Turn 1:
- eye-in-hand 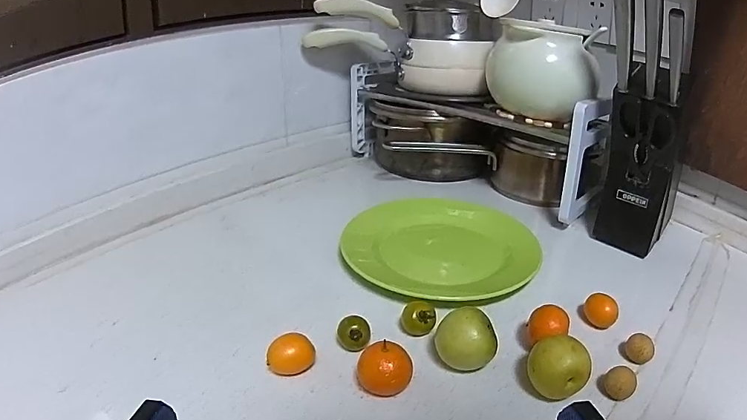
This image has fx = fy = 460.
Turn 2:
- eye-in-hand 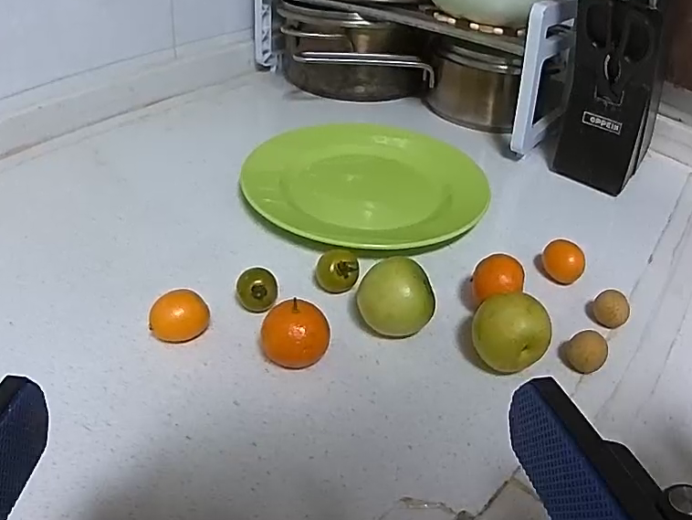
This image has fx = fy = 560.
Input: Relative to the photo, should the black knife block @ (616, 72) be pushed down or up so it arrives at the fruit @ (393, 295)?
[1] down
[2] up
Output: 1
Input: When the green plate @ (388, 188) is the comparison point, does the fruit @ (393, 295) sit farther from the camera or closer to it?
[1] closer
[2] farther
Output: 1
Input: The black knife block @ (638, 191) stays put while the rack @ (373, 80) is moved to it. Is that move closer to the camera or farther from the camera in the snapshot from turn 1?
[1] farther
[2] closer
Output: 2
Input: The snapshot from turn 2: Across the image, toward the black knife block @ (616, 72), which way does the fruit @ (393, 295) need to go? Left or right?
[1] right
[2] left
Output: 1
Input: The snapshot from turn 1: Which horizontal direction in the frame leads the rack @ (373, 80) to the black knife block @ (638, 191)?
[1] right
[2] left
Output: 1
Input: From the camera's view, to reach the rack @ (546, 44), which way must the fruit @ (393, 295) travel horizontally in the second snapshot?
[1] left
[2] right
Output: 2
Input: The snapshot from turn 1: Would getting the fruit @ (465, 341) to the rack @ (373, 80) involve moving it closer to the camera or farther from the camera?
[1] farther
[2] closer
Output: 1
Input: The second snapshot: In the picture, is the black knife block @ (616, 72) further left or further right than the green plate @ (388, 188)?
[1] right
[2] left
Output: 1
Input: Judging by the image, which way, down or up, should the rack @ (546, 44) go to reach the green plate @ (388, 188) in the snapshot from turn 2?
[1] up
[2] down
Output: 2
